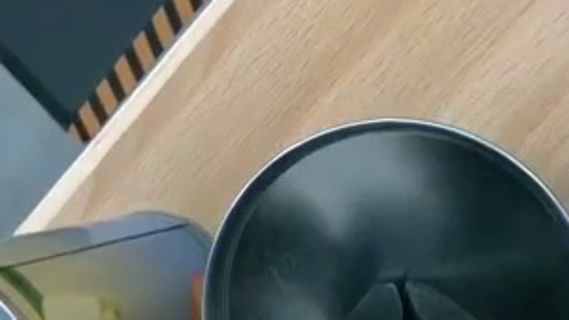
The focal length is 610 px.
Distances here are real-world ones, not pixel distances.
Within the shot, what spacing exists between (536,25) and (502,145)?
1.49 inches

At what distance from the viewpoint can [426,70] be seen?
7.58 inches

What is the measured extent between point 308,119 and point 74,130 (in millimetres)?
1241

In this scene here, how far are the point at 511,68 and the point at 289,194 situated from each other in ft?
0.292

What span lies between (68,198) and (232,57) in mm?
81

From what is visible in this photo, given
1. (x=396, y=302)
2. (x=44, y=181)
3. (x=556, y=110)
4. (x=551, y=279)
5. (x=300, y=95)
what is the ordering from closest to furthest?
1. (x=396, y=302)
2. (x=551, y=279)
3. (x=556, y=110)
4. (x=300, y=95)
5. (x=44, y=181)

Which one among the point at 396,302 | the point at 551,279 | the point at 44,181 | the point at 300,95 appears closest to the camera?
the point at 396,302

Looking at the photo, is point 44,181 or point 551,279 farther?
point 44,181

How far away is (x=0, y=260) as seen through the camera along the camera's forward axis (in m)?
0.136

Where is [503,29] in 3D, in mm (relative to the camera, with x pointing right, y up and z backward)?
(68, 40, -185)

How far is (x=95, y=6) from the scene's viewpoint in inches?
52.54

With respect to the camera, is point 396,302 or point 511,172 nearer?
point 396,302

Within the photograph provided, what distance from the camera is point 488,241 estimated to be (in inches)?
5.30

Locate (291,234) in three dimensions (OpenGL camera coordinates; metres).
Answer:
(0.002, -0.018, -0.143)

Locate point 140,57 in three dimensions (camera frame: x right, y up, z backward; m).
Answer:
(-0.290, 0.208, -1.309)

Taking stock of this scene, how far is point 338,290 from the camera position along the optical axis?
0.141 meters

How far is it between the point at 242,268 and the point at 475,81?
0.315 feet

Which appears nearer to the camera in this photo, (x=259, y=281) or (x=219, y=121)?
(x=259, y=281)

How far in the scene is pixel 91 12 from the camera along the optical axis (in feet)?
4.387

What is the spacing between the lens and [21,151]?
1.401 meters

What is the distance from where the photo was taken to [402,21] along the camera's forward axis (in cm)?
19.4

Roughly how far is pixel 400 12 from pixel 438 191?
8.0 cm

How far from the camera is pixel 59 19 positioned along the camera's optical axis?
136.0cm
